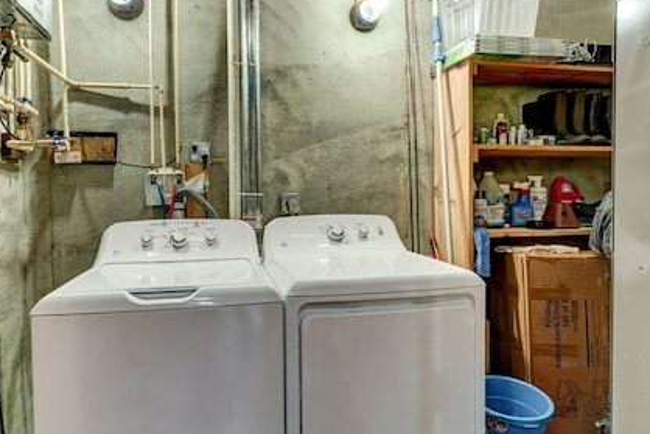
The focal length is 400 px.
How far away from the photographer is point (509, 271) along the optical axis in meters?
2.27

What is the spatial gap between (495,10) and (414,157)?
0.84 m

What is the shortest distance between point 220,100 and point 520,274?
180cm

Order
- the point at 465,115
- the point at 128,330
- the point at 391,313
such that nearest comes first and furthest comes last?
the point at 128,330
the point at 391,313
the point at 465,115

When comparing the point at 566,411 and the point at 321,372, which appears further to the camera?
the point at 566,411

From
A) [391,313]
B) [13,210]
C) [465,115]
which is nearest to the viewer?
[391,313]

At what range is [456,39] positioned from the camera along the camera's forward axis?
2.20m

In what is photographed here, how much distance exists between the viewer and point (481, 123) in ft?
8.23

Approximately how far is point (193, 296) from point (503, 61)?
6.18 ft

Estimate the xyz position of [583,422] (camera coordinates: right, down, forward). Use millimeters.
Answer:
(1268, 1019, 2250)

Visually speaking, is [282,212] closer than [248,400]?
No

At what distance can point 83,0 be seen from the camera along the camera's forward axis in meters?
1.88

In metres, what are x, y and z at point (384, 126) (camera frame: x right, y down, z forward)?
(0.33, -0.53, 2.38)

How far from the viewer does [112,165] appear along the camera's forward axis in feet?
6.53

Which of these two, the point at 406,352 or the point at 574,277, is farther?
the point at 574,277

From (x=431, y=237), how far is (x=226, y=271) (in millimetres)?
1360

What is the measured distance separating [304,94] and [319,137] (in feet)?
0.86

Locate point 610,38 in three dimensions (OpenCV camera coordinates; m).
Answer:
(1.72, -1.11, 2.64)

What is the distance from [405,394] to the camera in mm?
1404

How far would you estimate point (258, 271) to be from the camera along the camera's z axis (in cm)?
154

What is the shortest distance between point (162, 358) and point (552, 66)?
7.47 ft

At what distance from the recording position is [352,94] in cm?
232

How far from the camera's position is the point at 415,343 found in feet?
4.60
